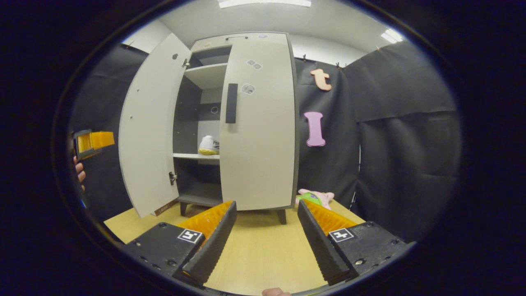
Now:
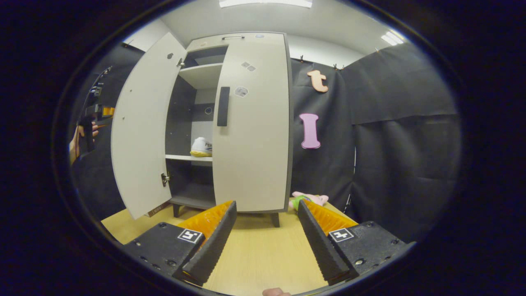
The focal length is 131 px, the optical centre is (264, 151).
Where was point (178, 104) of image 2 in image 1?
[185, 103]
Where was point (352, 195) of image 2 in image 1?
[357, 192]
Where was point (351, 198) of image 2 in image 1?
[356, 196]
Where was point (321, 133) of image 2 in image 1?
[326, 131]
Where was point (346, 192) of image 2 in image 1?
[351, 189]
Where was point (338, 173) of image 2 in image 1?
[343, 170]
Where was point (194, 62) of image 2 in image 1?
[199, 62]
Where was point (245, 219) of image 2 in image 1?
[251, 217]
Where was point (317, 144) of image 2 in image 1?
[322, 142]
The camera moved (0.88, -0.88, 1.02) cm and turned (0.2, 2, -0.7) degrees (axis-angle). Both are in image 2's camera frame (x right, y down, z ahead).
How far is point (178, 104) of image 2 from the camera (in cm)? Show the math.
Match in image 1: (185, 103)
Lens distortion: too large to triangulate
Depth ~ 48.8 cm
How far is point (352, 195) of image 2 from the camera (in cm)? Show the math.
Match in image 1: (357, 192)
Lens distortion: too large to triangulate
Depth ~ 94.7 cm
